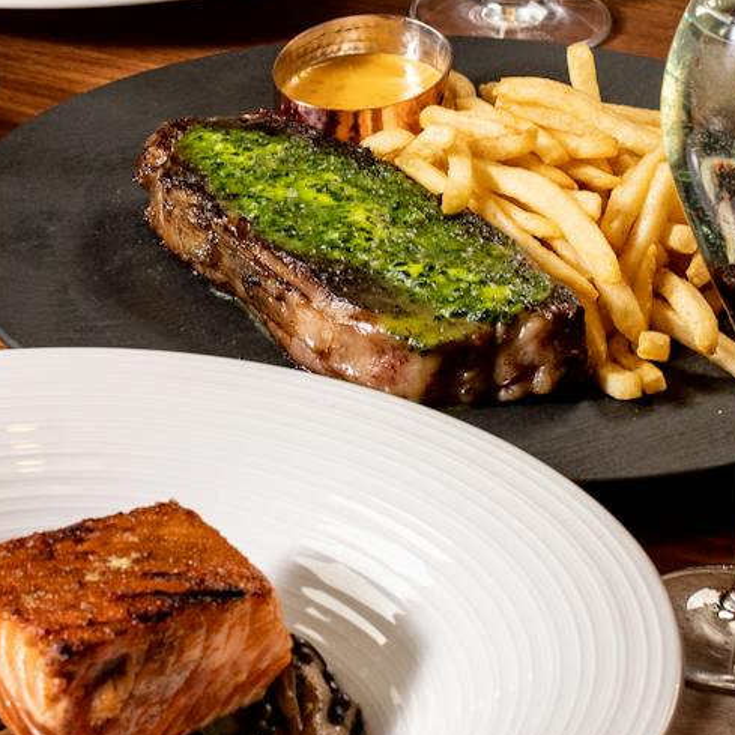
Input: Please determine how far apart the grilled steak at (356,263) and the surface at (2,719) are. Round it.
Output: 0.21 m
Input: Of the surface at (2,719) and the grilled steak at (356,263), which has the smaller depth?
Output: The surface at (2,719)
Input: Depth of the surface at (647,359) from the viewer? Round it.
Output: 1.03 m
Input: Compute the depth of the surface at (496,341) in camera coordinates. Round it.
Output: 1.01 m
Input: Could you estimate how far the surface at (728,588) is from the camera? Round it.
Output: 0.97 m
